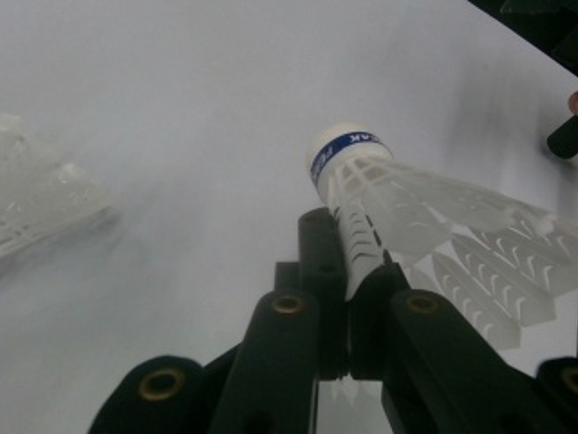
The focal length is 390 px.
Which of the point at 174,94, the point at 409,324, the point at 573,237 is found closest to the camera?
the point at 409,324

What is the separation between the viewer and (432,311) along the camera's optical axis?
6.9 centimetres

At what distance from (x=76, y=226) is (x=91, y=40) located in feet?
0.376

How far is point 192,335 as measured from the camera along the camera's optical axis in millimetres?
168

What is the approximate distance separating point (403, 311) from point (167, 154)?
165 millimetres

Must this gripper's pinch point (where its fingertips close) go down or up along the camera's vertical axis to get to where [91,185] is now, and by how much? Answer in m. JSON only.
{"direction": "up", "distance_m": 0.019}

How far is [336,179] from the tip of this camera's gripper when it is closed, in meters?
0.019

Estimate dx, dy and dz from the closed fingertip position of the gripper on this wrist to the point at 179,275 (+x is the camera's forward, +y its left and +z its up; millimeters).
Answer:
(65, 61, -19)

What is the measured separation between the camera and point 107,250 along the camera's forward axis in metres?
0.173

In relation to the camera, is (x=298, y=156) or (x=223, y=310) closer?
(x=223, y=310)

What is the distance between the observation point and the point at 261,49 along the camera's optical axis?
259mm

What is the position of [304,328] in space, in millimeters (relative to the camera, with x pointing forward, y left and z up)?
(66, -3, -19)

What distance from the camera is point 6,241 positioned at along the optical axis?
5.48 inches

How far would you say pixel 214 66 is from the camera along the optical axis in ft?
0.787

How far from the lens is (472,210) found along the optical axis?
109 mm

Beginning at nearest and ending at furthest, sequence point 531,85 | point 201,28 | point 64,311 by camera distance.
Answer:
point 64,311 < point 201,28 < point 531,85

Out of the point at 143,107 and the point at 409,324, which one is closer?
the point at 409,324

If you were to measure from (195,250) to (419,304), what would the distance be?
5.21 inches

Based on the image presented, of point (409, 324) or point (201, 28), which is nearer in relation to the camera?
point (409, 324)

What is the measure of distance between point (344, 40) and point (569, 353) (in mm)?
255

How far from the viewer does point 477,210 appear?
0.109 metres

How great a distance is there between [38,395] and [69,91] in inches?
5.66

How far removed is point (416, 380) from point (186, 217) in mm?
150

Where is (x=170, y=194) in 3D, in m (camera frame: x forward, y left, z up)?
(0.194, 0.058, 0.011)

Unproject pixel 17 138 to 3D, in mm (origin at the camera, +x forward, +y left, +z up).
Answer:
(126, 87, 25)

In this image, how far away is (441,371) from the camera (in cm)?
5.5

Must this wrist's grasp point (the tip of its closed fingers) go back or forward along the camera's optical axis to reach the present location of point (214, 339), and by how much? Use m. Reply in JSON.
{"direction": "forward", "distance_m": 0.057}
